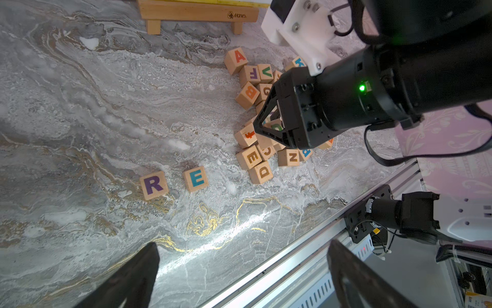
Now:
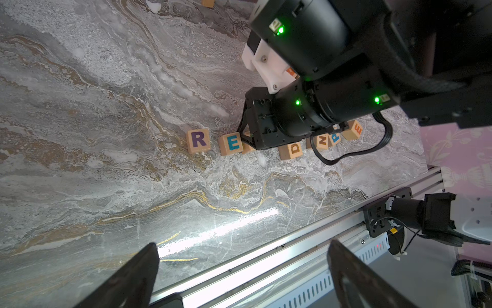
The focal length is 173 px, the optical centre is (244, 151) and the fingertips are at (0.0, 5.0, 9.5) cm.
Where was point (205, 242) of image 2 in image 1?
[176, 290]
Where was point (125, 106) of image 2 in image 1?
[66, 160]
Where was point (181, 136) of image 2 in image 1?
[137, 181]
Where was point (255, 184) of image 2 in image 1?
[226, 215]
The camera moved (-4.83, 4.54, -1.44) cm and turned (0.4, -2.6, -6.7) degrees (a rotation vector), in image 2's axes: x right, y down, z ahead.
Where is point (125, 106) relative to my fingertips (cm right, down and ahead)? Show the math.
Same point in image 1: (66, 160)
Lens distortion: small
With the camera's turn undone = (66, 160) rotated by (-0.4, 2.6, 6.7) degrees = (82, 141)
Disparity in x = 82 − 125 = -43 px
Pixels from centre = 82 − 244 = -162 px
Depth = (focal length × move right − pixels from centre × move ahead) / disparity = (173 × (-4.83) − (-162) × (-1.44)) / (-43) = (-835.59 − 233.28) / (-43) = -1068.87 / (-43) = 24.9 cm
Right of the camera ≈ -17.1 cm
Down from the camera ≈ -6.0 cm
From the fingertips = (right, down, depth) − fingertips = (-17.1, -6.0, 24.9) − (0.0, 5.0, 9.5) = (-17.1, -11.0, 15.4) cm
Between the fingers? no
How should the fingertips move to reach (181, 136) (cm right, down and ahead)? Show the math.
Same point in image 1: (137, 181)
Lens distortion: small
With the camera's turn undone = (137, 181) rotated by (-0.4, 2.6, 6.7) degrees = (145, 170)
Disparity in x = 145 − 181 = -36 px
Pixels from centre = 145 − 244 = -99 px
Depth = (focal length × move right − pixels from centre × move ahead) / disparity = (173 × (-4.83) − (-99) × (-1.44)) / (-36) = (-835.59 − 142.56) / (-36) = -978.15 / (-36) = 27.2 cm
Right of the camera ≈ -9.8 cm
Down from the camera ≈ -2.2 cm
From the fingertips = (right, down, depth) − fingertips = (-9.8, -2.2, 27.2) − (0.0, 5.0, 9.5) = (-9.8, -7.2, 17.7) cm
Between the fingers? no
